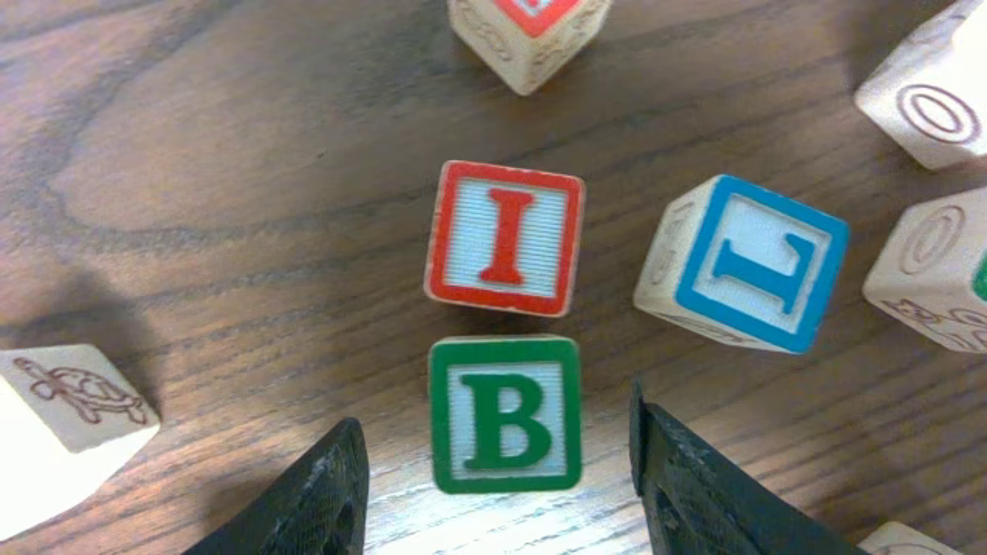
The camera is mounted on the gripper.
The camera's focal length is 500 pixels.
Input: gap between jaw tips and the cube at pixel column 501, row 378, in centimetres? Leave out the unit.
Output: 1.5
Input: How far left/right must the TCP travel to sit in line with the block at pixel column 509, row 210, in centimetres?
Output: right: 0.4
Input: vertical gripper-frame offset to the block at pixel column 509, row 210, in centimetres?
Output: up: 4.0
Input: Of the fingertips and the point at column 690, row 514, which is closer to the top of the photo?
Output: the fingertips
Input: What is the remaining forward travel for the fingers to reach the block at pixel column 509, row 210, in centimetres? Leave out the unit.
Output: 2.8
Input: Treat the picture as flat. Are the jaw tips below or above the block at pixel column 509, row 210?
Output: below
